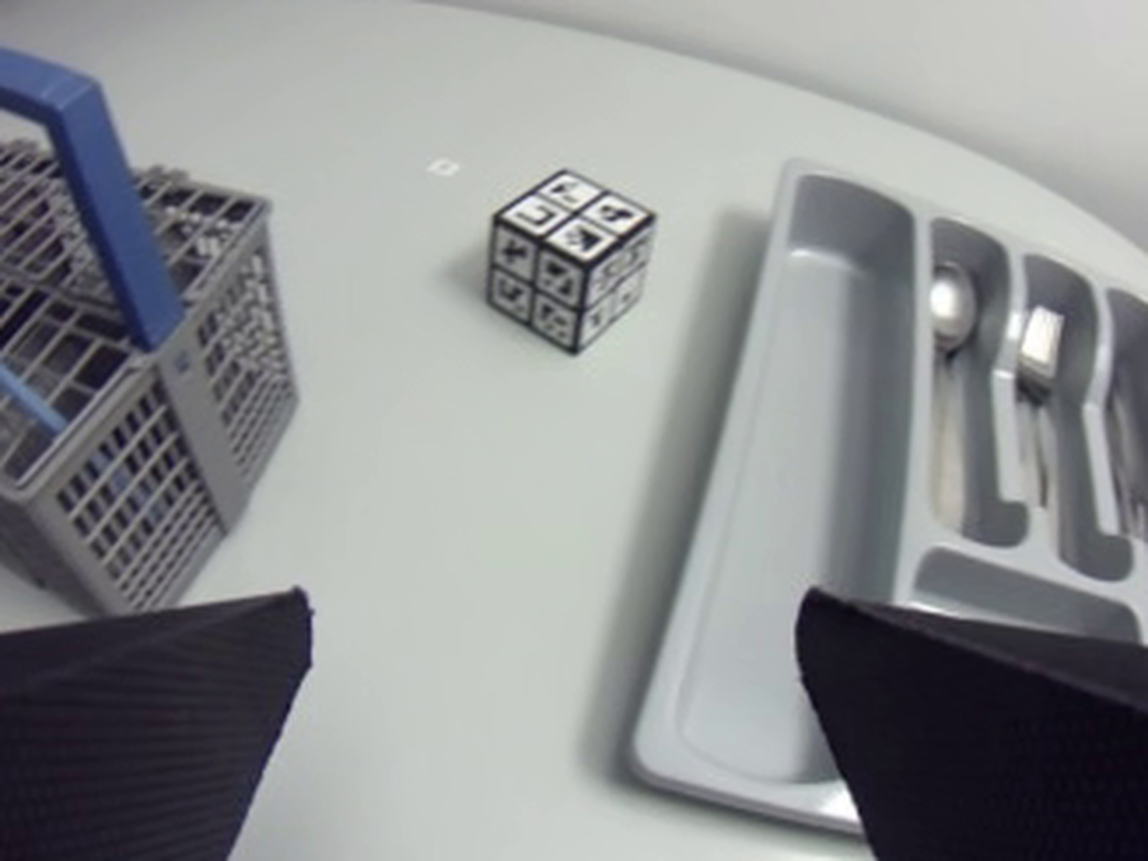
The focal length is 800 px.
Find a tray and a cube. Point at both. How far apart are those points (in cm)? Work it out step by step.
Tray: pixel (789, 523), depth ≈ 35.4 cm
Cube: pixel (568, 253), depth ≈ 37.0 cm
Gap in the image plane ≈ 16.1 cm
Depth gap = 37.0 − 35.4 = 1.6 cm
Straight-line distance = √(gap in the image plane² + depth gap²) = √(16.1² + 1.6²) = 16.2 cm
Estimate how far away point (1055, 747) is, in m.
0.051
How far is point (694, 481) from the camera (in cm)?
36.6
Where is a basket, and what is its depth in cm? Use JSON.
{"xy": [40, 344], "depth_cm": 24.0}
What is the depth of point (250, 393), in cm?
31.5
